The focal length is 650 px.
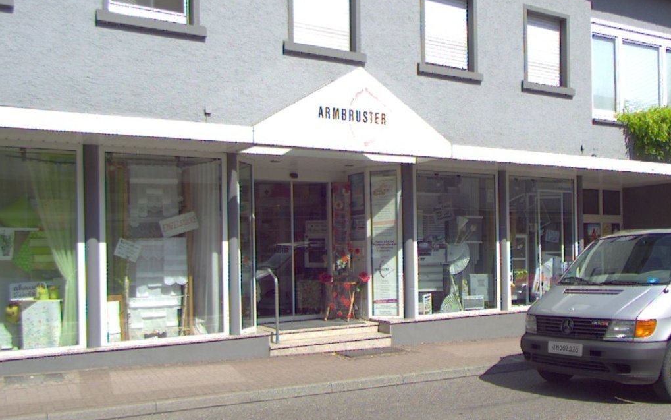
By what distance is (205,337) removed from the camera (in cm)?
870

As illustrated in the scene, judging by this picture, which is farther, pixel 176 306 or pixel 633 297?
pixel 176 306

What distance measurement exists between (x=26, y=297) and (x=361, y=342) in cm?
456

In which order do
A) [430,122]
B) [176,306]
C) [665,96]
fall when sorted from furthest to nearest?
[665,96] → [430,122] → [176,306]

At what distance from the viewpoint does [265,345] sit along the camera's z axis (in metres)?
9.09

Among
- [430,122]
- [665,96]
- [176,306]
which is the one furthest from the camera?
[665,96]

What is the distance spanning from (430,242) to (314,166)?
8.06ft

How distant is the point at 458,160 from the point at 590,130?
333cm

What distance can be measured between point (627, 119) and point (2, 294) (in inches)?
452

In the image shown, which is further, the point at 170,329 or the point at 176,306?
the point at 176,306

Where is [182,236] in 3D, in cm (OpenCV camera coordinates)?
(-215, 36, 920)

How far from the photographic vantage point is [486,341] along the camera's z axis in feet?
32.9

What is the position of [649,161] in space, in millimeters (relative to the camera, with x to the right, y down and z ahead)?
(5958, -886, 12111)

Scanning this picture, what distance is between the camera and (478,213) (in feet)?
40.3

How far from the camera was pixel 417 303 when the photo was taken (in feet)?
38.1

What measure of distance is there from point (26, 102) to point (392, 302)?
5.94m

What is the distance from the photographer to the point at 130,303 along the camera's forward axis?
8813 millimetres

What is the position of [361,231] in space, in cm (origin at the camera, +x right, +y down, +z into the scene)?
(45, 35, 1108)

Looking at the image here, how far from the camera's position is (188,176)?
31.4ft

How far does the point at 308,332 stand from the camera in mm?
9594

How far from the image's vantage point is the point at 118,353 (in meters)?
8.15

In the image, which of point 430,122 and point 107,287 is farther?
point 430,122

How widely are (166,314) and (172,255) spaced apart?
796mm
